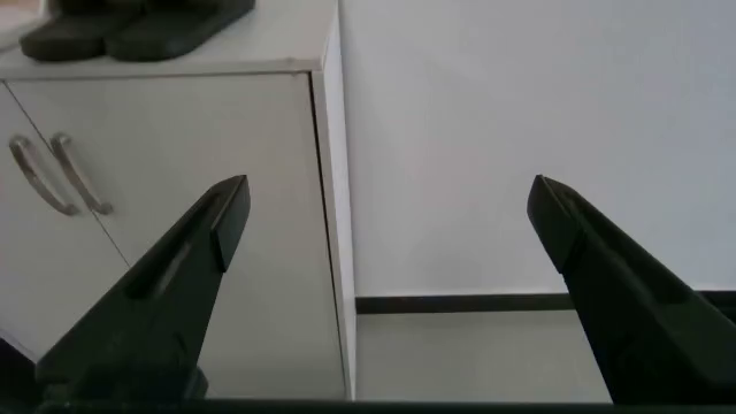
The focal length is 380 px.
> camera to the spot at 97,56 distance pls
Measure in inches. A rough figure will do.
The depth is 14 in.
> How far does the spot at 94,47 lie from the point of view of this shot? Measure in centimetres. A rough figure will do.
Approximately 35 cm.
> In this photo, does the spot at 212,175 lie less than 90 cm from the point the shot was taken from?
Yes.
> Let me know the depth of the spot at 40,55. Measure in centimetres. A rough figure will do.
Looks like 35 cm.
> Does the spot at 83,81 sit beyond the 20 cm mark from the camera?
Yes.
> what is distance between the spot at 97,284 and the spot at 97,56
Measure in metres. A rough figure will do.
Straight line: 0.32 m.
